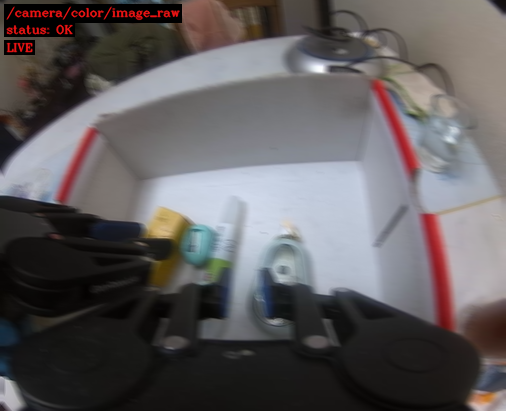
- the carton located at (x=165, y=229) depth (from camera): 8.6 inches
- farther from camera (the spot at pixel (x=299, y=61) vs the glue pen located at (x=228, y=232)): the spot at pixel (x=299, y=61)
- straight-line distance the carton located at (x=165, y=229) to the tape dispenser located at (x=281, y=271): 4.5 inches
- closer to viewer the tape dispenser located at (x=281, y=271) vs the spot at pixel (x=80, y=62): the tape dispenser located at (x=281, y=271)
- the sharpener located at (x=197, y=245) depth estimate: 8.6 inches
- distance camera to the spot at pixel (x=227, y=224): 8.9 inches
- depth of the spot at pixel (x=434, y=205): 8.3 inches
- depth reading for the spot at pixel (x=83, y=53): 107.4 inches
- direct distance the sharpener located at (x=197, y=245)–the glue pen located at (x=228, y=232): 1.2 inches
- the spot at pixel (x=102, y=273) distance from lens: 3.6 inches
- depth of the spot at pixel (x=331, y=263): 8.1 inches
